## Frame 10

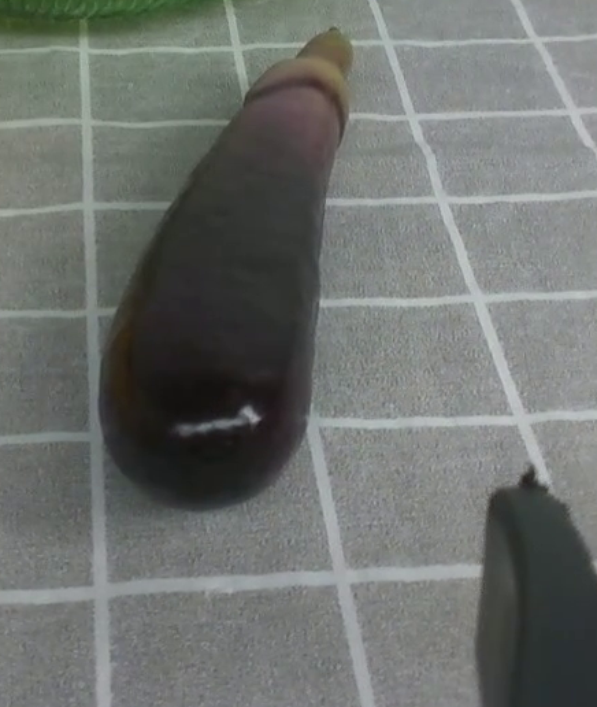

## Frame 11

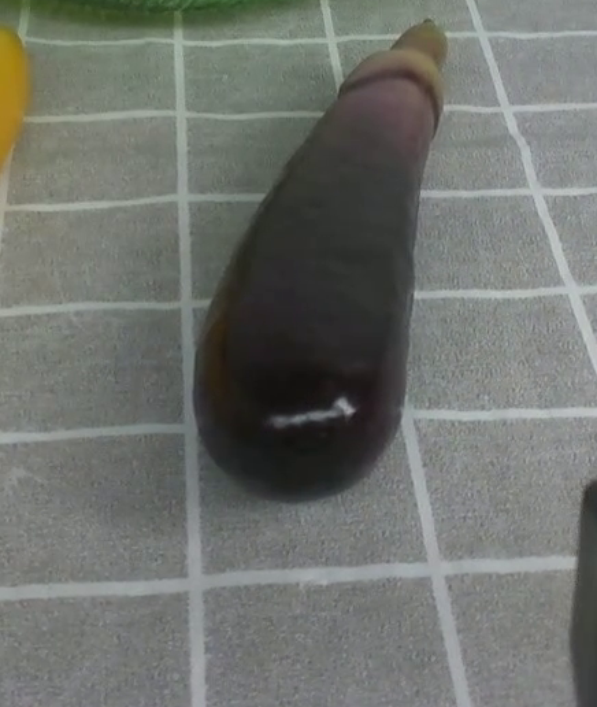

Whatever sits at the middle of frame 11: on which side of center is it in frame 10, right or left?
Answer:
Left
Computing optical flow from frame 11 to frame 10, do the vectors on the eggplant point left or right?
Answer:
Left
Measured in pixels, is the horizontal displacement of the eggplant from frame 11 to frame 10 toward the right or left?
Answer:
Left
